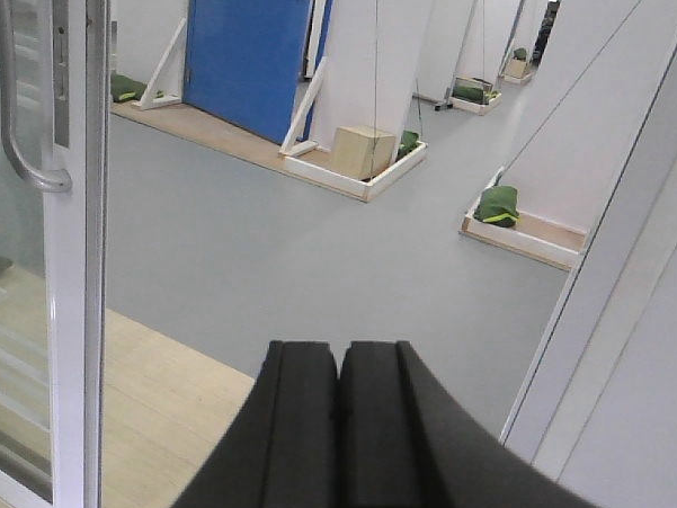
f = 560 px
(1) I want to know how far the spot at pixel (363, 486) is from the camera.
A. 7.5 centimeters
B. 4.5 centimeters
C. 2.7 centimeters
Solution: A
(2) please estimate depth for the spot at pixel (287, 473)
A. 45.2 centimeters
B. 13.7 centimeters
C. 24.9 centimeters
D. 7.6 centimeters
Solution: D
(3) Would you say the spot at pixel (41, 207) lies more than 30 centimeters from where the camera is?
A. Yes
B. No
Solution: A
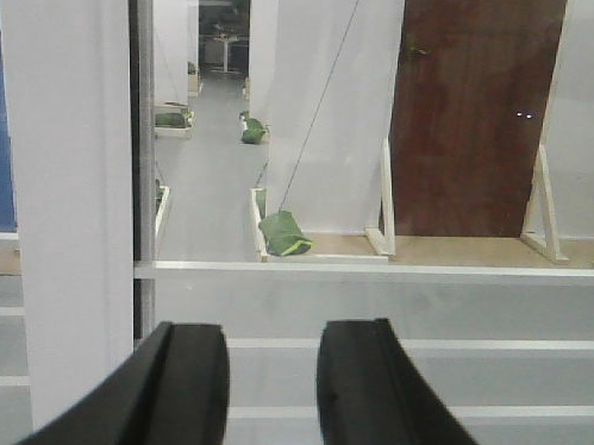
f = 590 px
(4) I want to know how far the spot at pixel (155, 154) is from the camera.
A. 44.5 centimeters
B. 89.8 centimeters
Solution: A
(5) please estimate depth for the spot at pixel (379, 370)
A. 9.8 centimeters
B. 15.9 centimeters
Solution: A
(6) Would you say the spot at pixel (410, 383) lies more than 5 centimeters from where the camera is?
A. No
B. Yes
Solution: B
